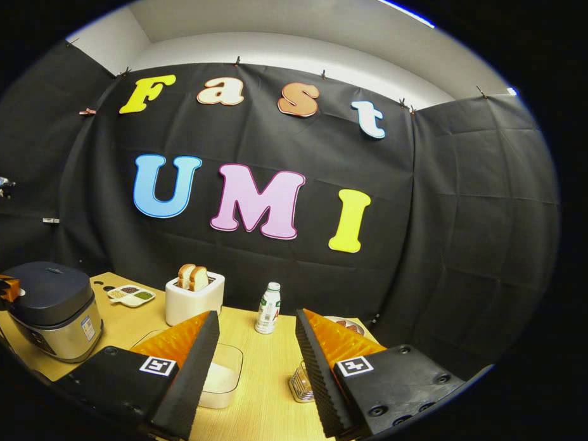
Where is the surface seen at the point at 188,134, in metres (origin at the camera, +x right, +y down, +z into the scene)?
(-0.456, -0.448, 0.752)

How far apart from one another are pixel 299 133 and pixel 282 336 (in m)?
0.934

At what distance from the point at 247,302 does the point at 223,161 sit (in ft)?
2.288

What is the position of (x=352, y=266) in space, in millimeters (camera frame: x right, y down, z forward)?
(280, 240, 914)

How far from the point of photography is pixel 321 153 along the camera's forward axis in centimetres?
89.0

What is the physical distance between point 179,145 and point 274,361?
3.224 feet

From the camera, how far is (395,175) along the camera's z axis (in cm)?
98.5

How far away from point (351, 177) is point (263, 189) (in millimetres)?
414

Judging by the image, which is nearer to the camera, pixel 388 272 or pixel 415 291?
pixel 415 291

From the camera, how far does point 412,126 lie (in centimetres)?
103.5

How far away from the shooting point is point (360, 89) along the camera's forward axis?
97.0 centimetres

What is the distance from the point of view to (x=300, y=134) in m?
0.871

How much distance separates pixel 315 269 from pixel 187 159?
2.532ft

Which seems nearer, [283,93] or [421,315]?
[421,315]

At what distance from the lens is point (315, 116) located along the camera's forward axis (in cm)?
89.5

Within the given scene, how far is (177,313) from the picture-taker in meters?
0.434

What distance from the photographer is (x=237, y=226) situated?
31.50 inches

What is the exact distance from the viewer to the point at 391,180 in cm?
97.7

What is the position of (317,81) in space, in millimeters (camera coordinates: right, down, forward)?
(178, -895, 911)

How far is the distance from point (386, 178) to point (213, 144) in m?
0.857

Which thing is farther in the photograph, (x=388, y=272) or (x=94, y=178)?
(x=388, y=272)
